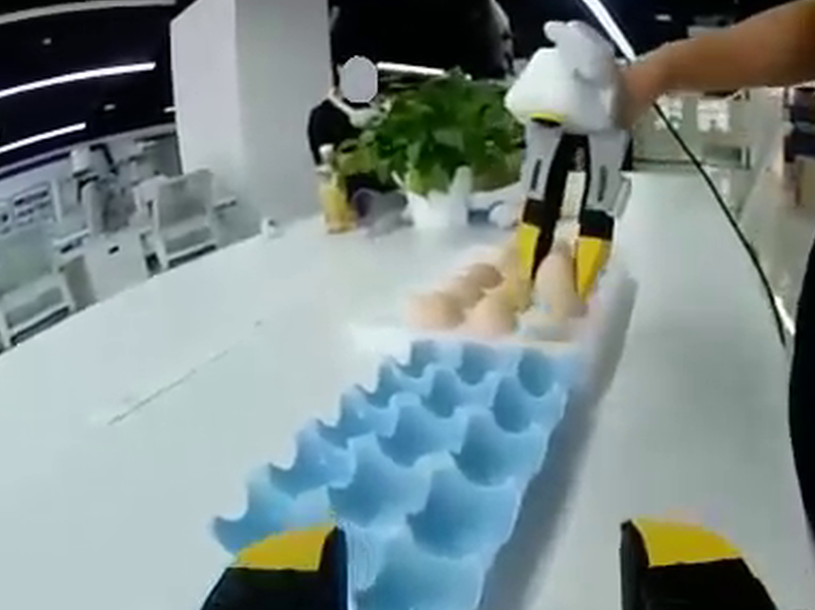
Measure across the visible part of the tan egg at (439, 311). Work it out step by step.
Physical size ≈ 5.3 cm
Opposite edges: (406, 311), (461, 311)
Apparent size = 461 - 406 = 55 px
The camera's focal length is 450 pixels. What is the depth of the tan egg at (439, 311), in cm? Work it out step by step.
Depth = focal length * physical size / apparent size = 450 * 5.3 / 55 = 43.4 cm
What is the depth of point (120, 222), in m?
2.508
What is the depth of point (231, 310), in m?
0.590
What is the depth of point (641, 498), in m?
0.237
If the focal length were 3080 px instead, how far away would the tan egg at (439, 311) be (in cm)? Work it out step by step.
Depth = focal length * physical size / apparent size = 3080 * 5.3 / 55 = 296.8 cm
